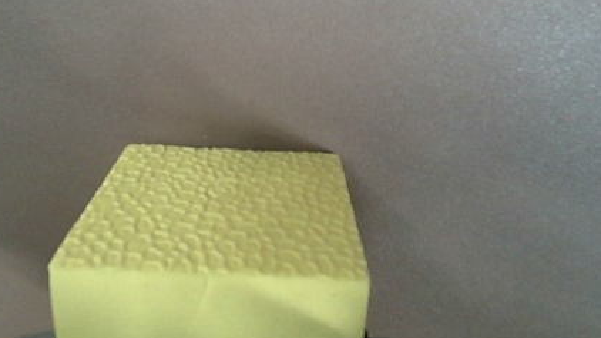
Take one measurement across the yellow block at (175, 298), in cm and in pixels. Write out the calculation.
Real size ≈ 5.9 cm
Edge pixels: (51, 298), (366, 298)
Size in pixels = 366 - 51 = 315 px
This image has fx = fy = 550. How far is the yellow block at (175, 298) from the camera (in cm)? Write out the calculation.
Depth = focal length * real size / size in pixels = 550 * 5.9 / 315 = 10.3 cm
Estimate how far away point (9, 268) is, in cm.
17.7
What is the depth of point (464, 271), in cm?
16.3
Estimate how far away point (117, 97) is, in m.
0.155
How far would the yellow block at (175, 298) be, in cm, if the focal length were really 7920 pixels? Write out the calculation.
Depth = focal length * real size / size in pixels = 7920 * 5.9 / 315 = 148.3 cm
